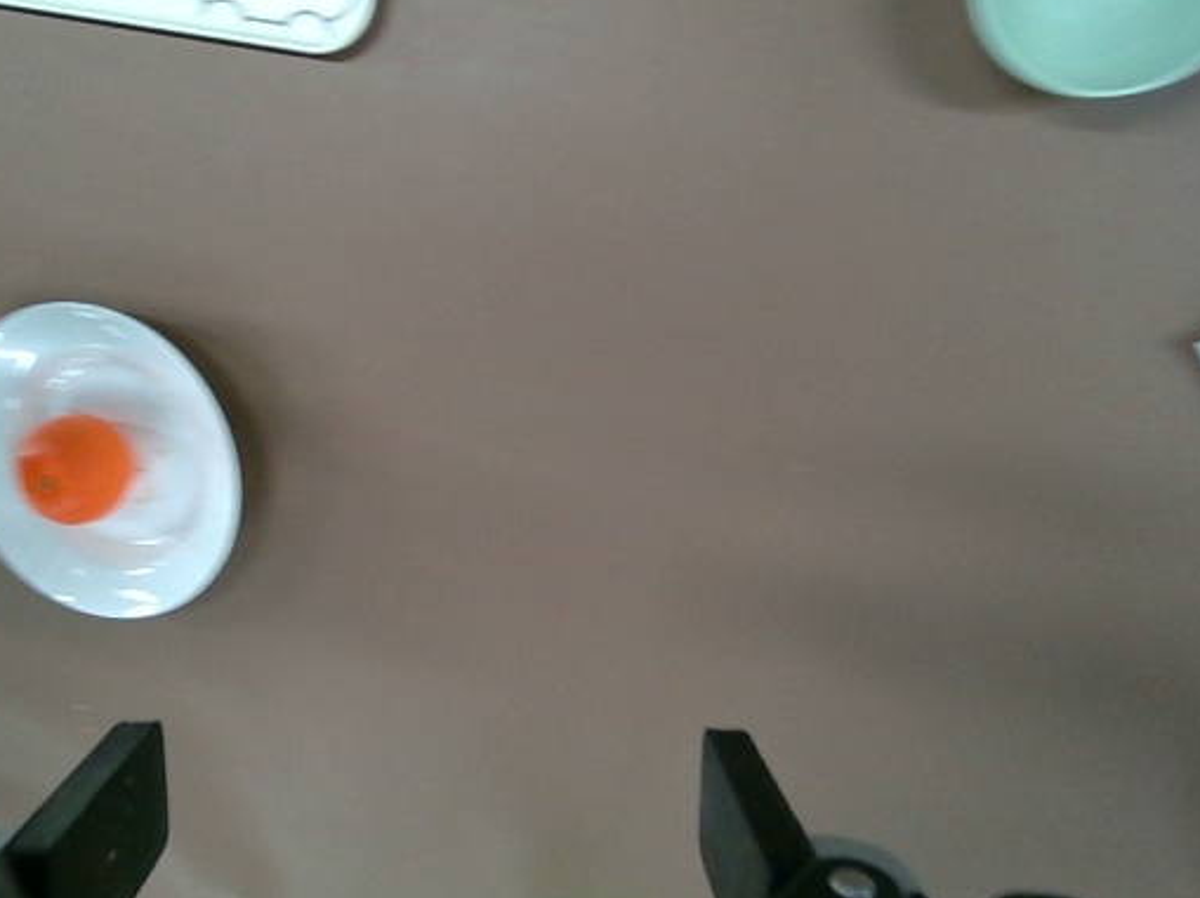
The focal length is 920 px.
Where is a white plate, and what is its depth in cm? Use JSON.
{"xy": [62, 357], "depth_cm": 61.7}
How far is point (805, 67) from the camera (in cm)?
48.0
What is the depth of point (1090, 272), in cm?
47.0
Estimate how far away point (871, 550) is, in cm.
53.3
